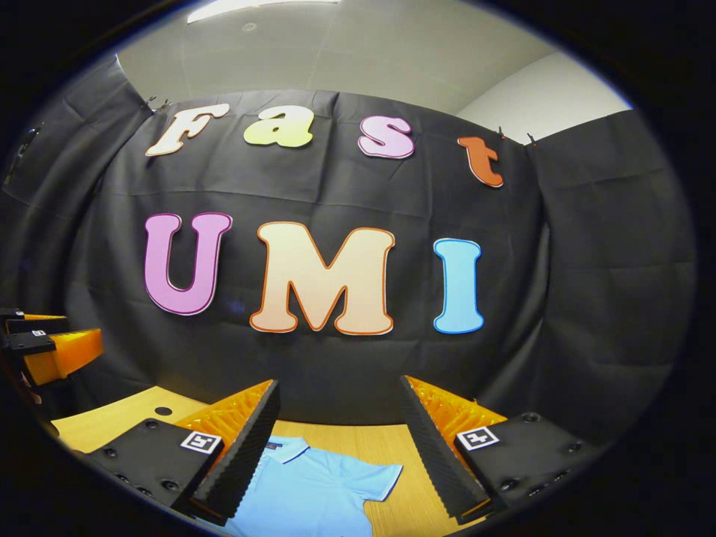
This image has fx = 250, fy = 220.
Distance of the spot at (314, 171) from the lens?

26.1 in

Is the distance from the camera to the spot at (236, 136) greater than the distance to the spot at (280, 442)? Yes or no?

Yes

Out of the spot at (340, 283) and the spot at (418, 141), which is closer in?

The spot at (340, 283)

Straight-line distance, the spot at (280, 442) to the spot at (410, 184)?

36.1 in

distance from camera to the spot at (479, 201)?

29.9 in

